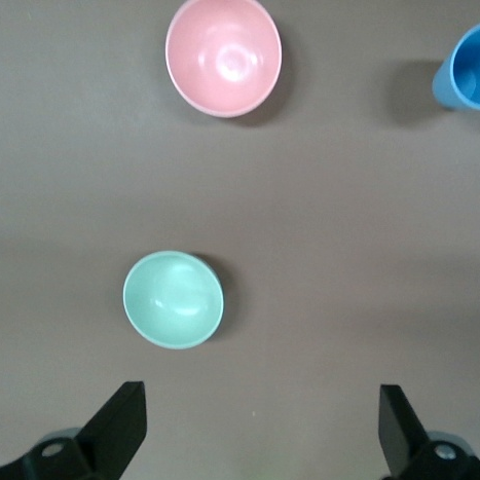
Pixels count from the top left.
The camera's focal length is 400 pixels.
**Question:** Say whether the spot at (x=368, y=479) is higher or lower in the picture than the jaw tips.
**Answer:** lower

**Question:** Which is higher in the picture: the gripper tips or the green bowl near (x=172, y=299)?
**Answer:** the green bowl near (x=172, y=299)

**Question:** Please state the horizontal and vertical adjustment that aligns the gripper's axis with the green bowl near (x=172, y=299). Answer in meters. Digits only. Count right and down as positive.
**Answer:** [-0.160, 0.062]

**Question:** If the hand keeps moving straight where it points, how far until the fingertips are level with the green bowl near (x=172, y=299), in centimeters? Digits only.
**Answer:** 40.9

